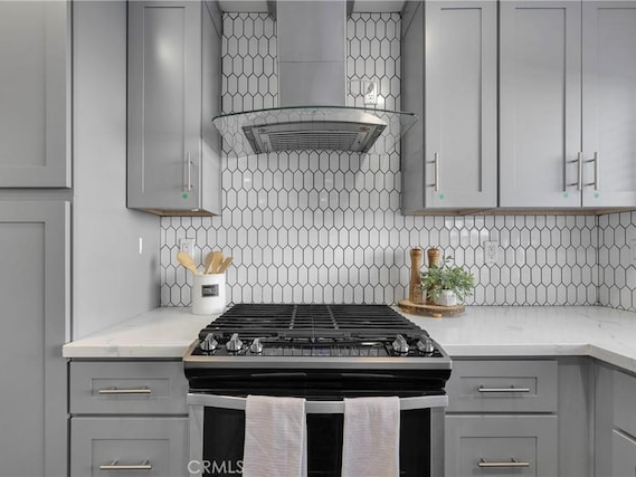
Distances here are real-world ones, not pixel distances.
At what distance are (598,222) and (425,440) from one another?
5.42ft

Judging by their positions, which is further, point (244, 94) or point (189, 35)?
point (244, 94)

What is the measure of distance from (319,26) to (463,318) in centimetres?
148

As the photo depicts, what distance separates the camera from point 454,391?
1413 millimetres

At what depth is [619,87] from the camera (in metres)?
1.84

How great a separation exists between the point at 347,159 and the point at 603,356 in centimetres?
142

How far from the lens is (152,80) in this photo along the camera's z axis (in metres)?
1.79

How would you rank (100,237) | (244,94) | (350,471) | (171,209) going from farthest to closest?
(244,94), (171,209), (100,237), (350,471)

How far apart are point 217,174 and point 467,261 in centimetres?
142

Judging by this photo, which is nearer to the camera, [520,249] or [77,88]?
[77,88]

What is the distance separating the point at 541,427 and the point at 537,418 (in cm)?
3

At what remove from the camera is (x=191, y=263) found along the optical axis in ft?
6.59

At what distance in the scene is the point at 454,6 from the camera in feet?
6.00

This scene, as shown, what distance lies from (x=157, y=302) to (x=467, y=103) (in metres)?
1.82

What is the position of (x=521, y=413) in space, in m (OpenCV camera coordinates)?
(0.70, 0.60, 1.42)

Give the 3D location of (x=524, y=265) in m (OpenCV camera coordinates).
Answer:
(1.11, 0.14, 2.23)

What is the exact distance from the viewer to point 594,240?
2236 millimetres

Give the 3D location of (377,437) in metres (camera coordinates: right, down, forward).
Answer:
(0.18, 0.61, 1.25)

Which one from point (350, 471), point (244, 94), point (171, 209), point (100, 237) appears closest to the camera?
point (350, 471)

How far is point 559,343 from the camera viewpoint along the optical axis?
1.43 meters

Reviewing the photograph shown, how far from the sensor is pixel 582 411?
144 centimetres

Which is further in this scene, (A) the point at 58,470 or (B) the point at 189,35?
(B) the point at 189,35

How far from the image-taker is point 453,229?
7.32 feet
